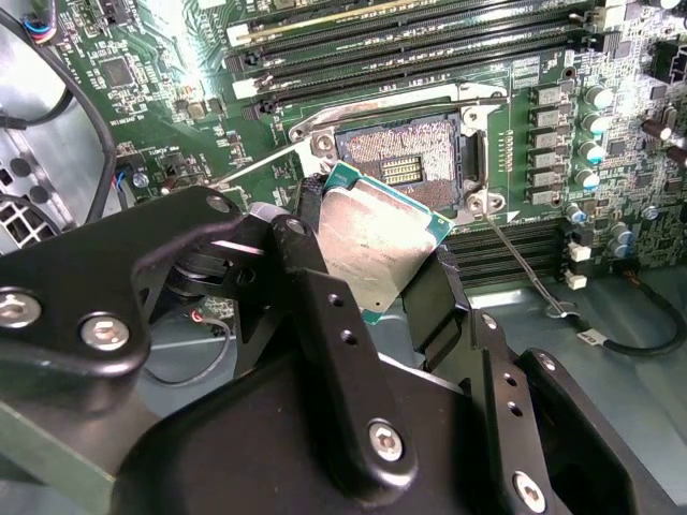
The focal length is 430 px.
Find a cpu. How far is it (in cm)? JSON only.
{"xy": [370, 231], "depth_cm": 14.6}
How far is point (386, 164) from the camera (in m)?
0.213
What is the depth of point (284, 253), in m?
0.104
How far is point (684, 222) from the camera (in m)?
0.229
